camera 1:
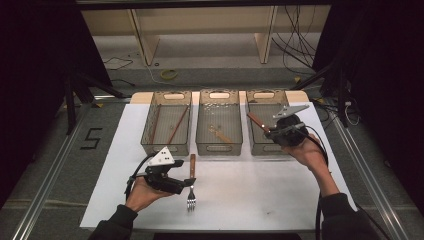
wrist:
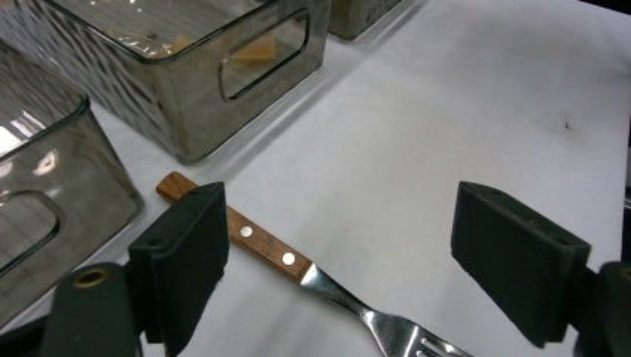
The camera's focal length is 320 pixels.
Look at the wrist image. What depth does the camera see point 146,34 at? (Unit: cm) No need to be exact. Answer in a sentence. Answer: Point 146,34 appears at a camera distance of 27 cm.
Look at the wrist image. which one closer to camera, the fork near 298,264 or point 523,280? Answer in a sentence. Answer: Out of the fork near 298,264 and point 523,280, closest to the camera is point 523,280.
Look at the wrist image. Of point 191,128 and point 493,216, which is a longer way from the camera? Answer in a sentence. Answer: Checking point 191,128 against point 493,216, the farther from the camera turns out to be point 191,128.
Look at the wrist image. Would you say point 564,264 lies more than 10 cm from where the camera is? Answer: No
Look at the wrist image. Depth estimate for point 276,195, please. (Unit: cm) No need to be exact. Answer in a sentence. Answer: The estimated depth of point 276,195 from the camera is 20 cm.
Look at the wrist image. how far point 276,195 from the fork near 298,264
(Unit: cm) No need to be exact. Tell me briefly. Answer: Straight-line distance, point 276,195 to the fork near 298,264: 5 cm.
